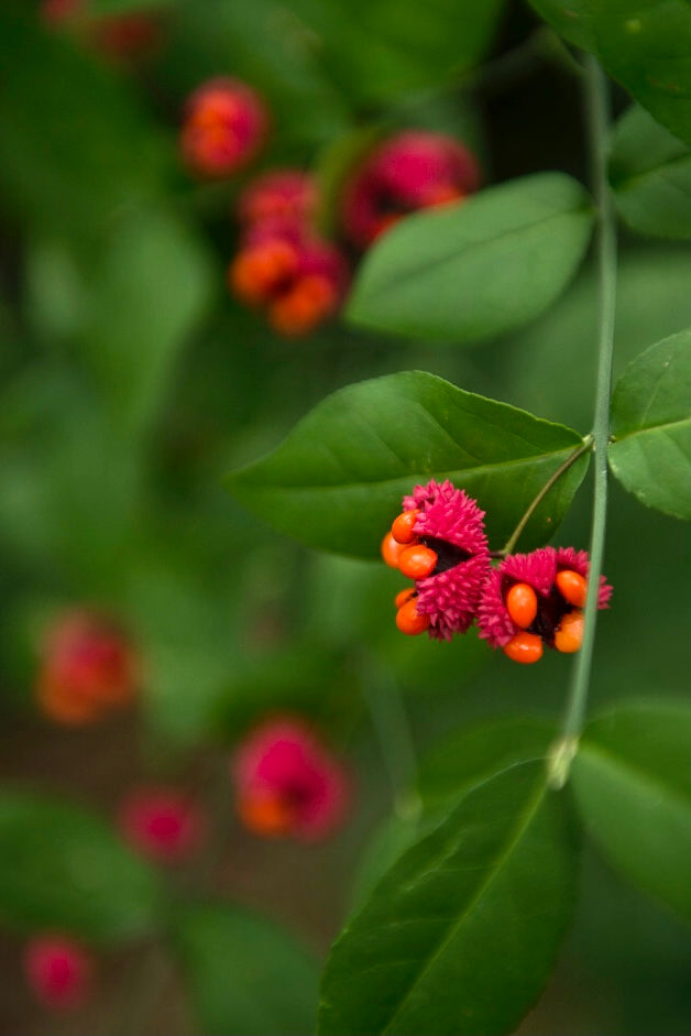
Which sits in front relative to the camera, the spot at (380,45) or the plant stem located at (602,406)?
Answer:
The plant stem located at (602,406)
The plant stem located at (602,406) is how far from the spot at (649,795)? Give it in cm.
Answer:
5.4 cm
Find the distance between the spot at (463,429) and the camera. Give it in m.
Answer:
0.195 m
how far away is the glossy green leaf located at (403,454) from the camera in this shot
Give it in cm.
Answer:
20.1 cm
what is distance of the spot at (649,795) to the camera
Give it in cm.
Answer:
20.7 cm
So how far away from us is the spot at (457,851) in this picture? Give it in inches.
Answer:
7.7 in
